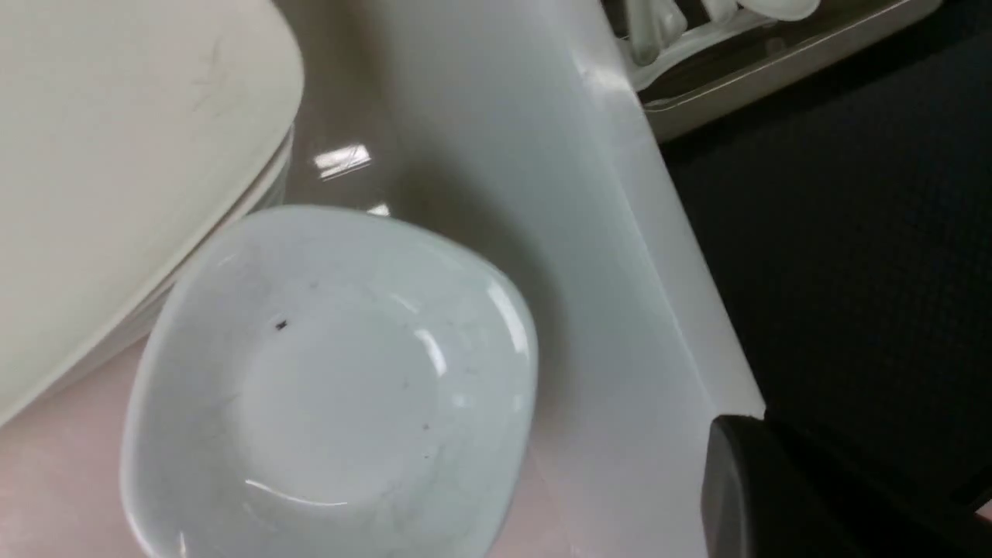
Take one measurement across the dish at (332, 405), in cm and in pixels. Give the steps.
Actual span ≈ 12.7 cm
Edges: (136, 379), (535, 386)
Span in pixels = sqrt((535 - 136)^2 + (386 - 379)^2) = 399 px
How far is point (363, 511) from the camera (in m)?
0.246
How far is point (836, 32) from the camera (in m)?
0.324
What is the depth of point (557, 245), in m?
0.251
